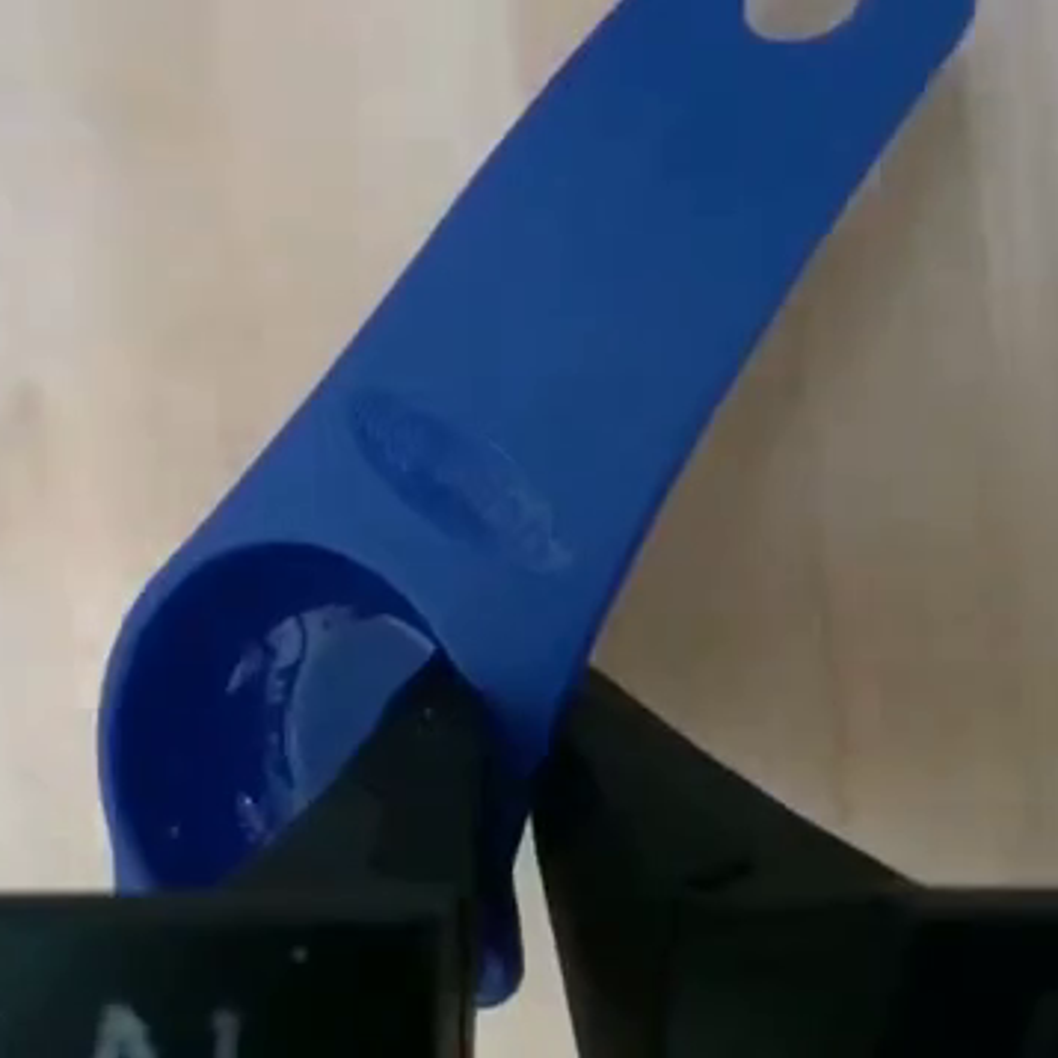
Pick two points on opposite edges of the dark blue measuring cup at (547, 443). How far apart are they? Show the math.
Actual size ≈ 3.6 cm
Endpoints: (377, 307), (648, 524)
Size in pixels = √((648 − 377)² + (524 − 307)²) = 347 px
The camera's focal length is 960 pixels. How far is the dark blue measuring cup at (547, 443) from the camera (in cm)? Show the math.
Depth = focal length × actual size / size in pixels = 960 × 3.6 / 347 = 10.0 cm
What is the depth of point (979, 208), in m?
0.100
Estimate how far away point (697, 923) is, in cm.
5.5
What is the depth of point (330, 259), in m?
0.138
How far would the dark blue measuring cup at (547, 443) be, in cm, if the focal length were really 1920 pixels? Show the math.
Depth = focal length × actual size / size in pixels = 1920 × 3.6 / 347 = 19.9 cm
